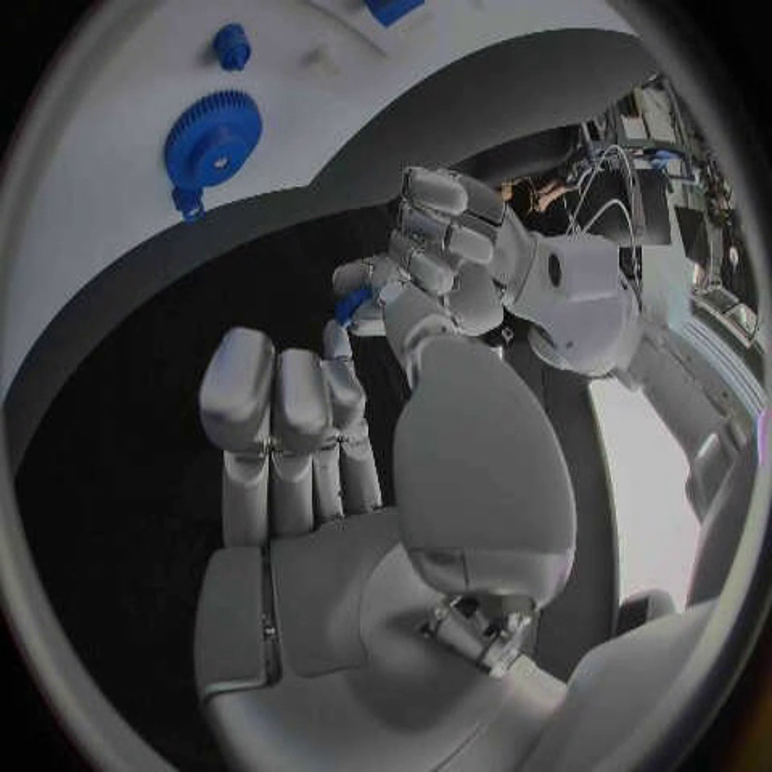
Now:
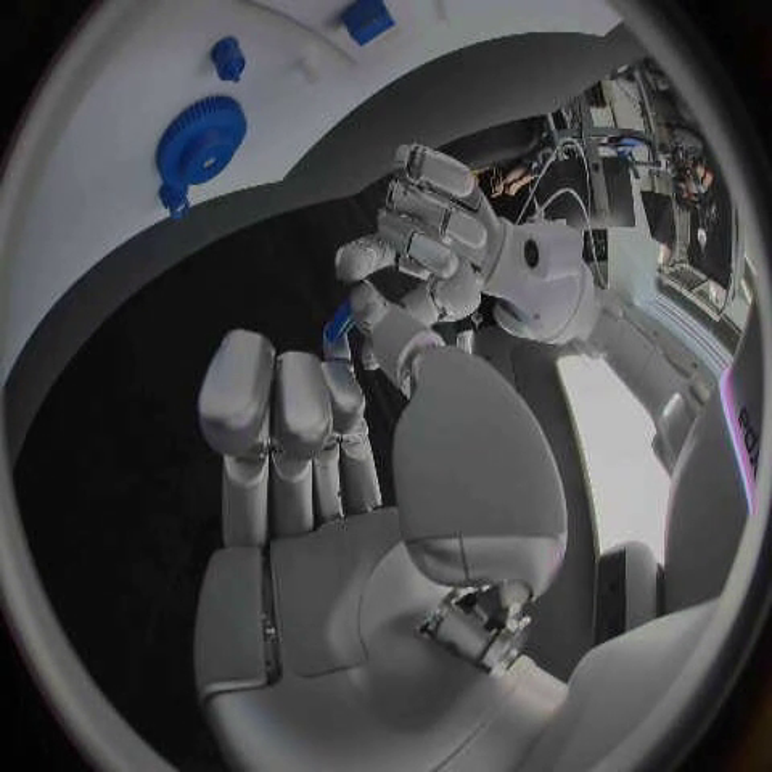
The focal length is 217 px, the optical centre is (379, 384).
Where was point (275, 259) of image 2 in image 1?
[305, 265]
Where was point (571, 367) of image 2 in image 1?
[603, 391]
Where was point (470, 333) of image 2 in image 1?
[499, 350]
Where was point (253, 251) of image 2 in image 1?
[282, 256]
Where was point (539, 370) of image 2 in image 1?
[570, 392]
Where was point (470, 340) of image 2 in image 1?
[500, 356]
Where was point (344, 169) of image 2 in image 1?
[375, 175]
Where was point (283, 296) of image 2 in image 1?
[312, 303]
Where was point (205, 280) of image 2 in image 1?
[232, 283]
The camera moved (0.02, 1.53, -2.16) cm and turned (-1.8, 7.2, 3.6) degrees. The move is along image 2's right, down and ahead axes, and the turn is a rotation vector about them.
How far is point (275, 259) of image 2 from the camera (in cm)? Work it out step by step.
Same point in image 1: (305, 265)
Lens distortion: too large to triangulate
Depth by eye ≈ 64.5 cm
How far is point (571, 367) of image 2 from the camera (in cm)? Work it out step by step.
Same point in image 1: (603, 391)
Lens distortion: too large to triangulate
Depth by eye ≈ 162.2 cm
